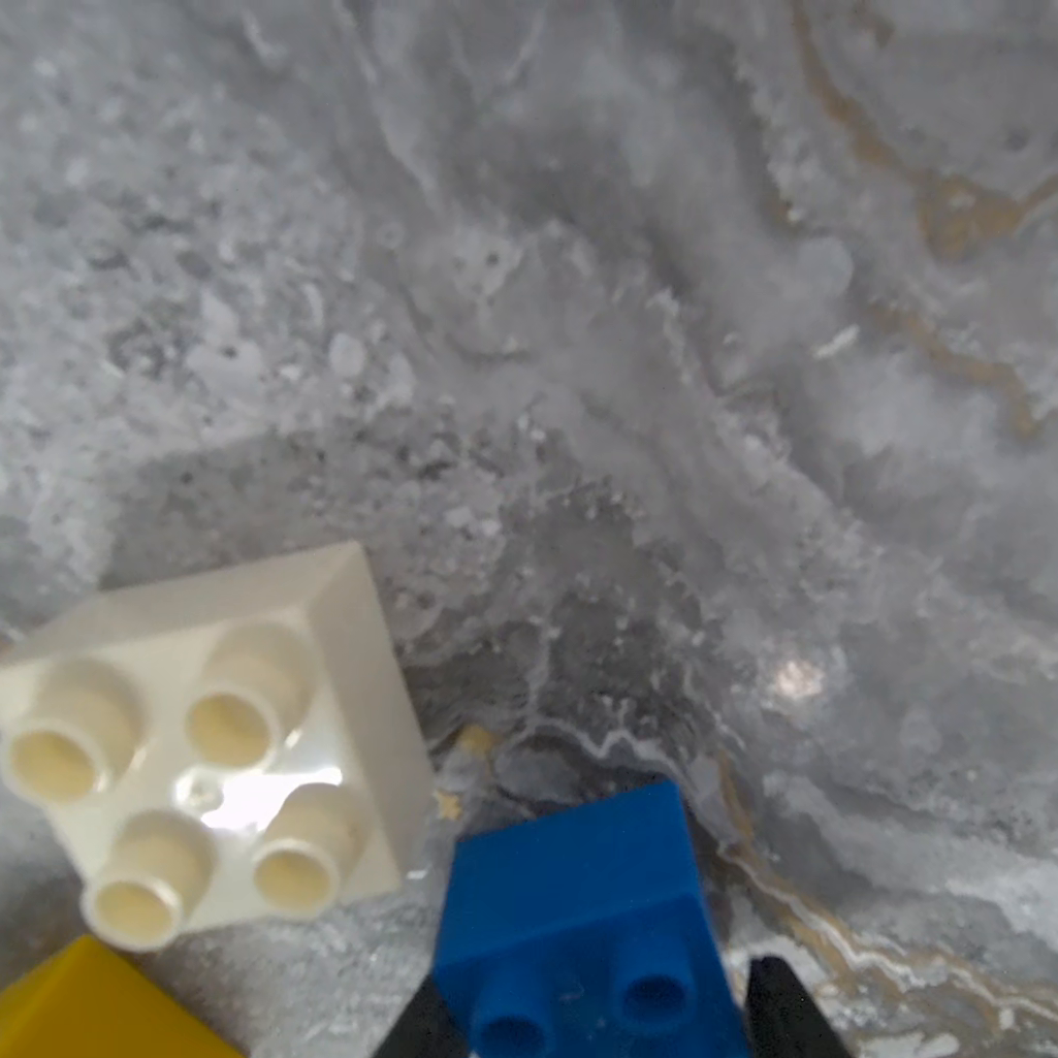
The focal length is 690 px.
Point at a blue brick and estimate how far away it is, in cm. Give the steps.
Position in the image: (580, 978)
Endpoints: (453, 1015), (715, 944)
Apparent size = √((715 − 453)² + (1015 − 944)²) = 271 px
Real size ≈ 3.2 cm
Depth = focal length × real size ÷ apparent size = 690 × 3.2 ÷ 271 = 8.1 cm
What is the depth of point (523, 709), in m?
0.089
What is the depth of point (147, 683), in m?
0.063
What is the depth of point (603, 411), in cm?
7.6
